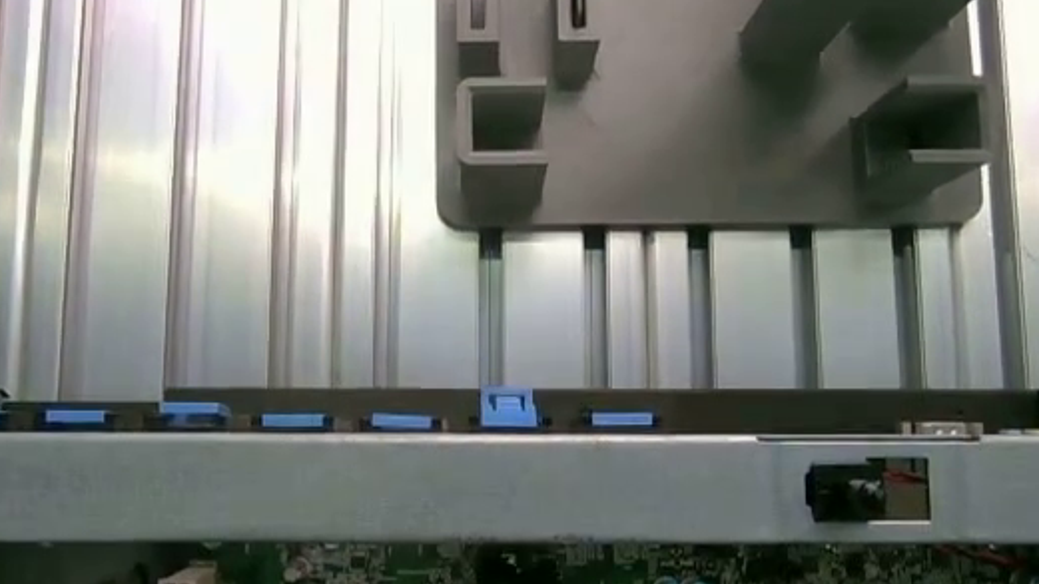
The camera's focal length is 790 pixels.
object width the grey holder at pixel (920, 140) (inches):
1.7
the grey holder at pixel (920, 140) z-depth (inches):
11.1
